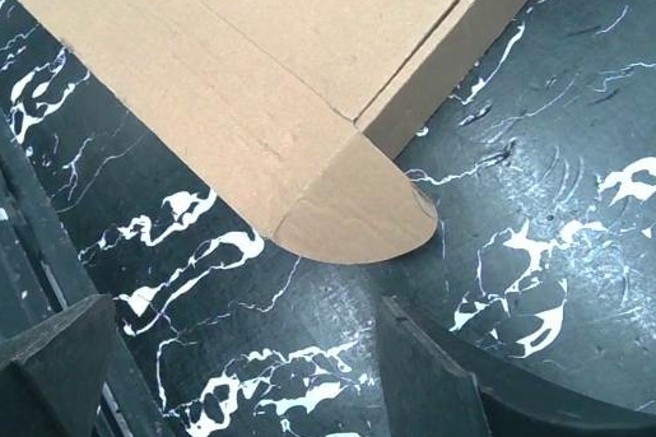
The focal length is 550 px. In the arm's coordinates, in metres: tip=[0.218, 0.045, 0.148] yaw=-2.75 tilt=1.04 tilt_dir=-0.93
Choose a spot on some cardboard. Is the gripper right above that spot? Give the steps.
Cardboard: pixel (282, 43)
Going straight down, the gripper lands at: (359, 308)
Gap right in the picture ~ -0.014 m
Gap up in the picture ~ 0.111 m
Picture right, in the arm's axes = (cos(yaw), sin(yaw)) = (cos(-2.75), sin(-2.75)) = (-0.924, -0.382)
Picture up, in the arm's axes = (-sin(yaw), cos(yaw)) = (0.382, -0.924)
Move = gap right * picture right + gap up * picture up = -0.014 * (-0.924, -0.382) + 0.111 * (0.382, -0.924) = (0.055, -0.097) m
New position = tip + move = (0.218, 0.045) + (0.055, -0.097) = (0.273, -0.052) m
Distance to move = sqrt(0.055**2 + (-0.097)**2) = 0.112 m
Lined up (within 0.02 m)? 0.112 >= 0.02, so no
